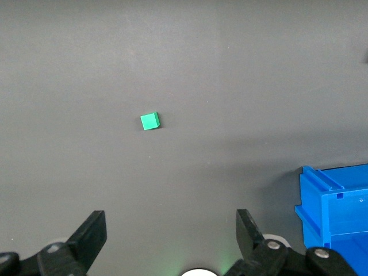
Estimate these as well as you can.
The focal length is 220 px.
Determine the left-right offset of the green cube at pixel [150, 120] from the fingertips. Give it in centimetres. It's 7.8 cm to the left.
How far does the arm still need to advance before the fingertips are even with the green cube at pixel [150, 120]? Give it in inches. Estimated 15.5 in.
